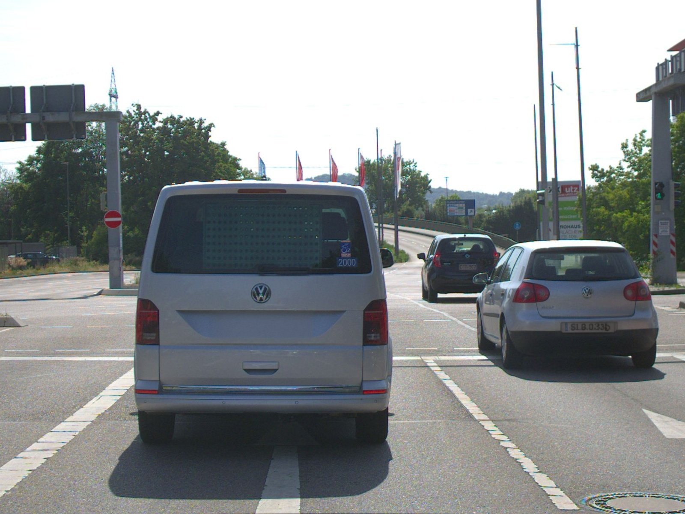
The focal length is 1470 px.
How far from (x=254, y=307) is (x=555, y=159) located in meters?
40.6

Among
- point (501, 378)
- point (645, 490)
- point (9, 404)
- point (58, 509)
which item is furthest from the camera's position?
point (501, 378)

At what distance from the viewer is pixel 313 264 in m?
9.90

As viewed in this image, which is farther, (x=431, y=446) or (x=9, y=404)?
(x=9, y=404)

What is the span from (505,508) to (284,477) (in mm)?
1713

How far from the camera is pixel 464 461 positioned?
10.1m

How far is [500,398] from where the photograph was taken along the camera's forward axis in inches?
552

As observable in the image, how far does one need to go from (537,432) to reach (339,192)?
9.52 feet

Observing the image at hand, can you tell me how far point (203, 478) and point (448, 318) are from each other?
16.7 m

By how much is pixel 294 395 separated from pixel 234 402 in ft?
1.52

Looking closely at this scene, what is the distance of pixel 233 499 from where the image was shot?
8.73m

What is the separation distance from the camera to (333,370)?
9798mm

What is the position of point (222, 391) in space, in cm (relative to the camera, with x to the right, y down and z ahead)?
(-80, 89, 978)

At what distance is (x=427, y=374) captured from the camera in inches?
640

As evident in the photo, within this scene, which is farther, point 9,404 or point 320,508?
point 9,404

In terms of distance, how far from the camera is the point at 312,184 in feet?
33.1

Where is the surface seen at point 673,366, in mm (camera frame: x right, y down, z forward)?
(3677, 1213, 16339)

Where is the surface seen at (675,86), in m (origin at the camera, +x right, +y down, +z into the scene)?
(9.66, -4.92, 42.61)

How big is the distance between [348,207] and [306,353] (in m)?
1.01

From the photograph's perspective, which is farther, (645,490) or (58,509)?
(645,490)

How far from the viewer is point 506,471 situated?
9.69m

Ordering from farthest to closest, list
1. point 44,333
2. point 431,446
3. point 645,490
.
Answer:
point 44,333, point 431,446, point 645,490

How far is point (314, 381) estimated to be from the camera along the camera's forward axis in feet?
32.1
